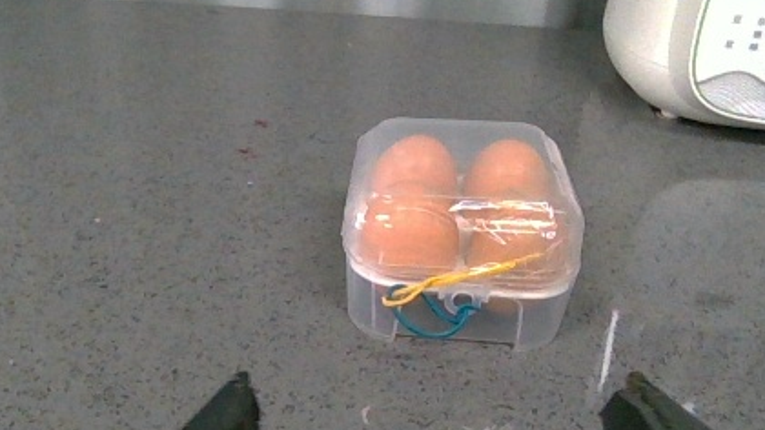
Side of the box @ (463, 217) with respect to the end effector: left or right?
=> right
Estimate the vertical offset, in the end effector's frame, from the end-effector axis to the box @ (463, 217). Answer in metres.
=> 0.072 m down
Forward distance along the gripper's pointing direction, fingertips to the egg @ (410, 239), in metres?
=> 0.178 m
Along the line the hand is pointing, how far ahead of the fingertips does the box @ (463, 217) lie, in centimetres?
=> 19.2 cm
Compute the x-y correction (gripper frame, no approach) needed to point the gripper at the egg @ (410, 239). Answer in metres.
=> 0.010 m right; 0.075 m down
